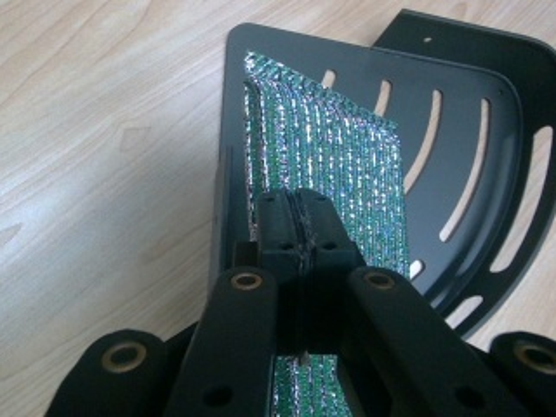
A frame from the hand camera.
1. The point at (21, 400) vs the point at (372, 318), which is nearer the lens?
The point at (372, 318) is in front.
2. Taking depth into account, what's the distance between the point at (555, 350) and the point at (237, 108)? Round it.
Around 8 inches, point to point.
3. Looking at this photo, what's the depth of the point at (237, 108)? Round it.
About 9 inches from the camera.
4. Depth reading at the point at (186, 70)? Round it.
It's roughly 9 inches from the lens.
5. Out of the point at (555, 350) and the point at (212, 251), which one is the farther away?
The point at (212, 251) is further.
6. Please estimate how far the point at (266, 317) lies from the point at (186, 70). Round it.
The distance is about 8 inches.
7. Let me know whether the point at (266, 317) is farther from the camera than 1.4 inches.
yes
